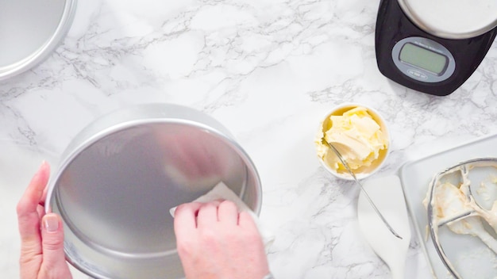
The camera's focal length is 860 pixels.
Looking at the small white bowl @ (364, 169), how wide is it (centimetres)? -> 9.1 centimetres
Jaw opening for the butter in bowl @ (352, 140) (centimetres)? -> 8.8 centimetres
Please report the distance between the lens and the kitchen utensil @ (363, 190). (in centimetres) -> 102.5 centimetres
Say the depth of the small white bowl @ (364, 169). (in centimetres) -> 101.5 centimetres
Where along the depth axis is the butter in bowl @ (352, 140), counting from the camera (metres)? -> 0.979 metres
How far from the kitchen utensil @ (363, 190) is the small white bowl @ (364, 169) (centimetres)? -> 2.8 centimetres
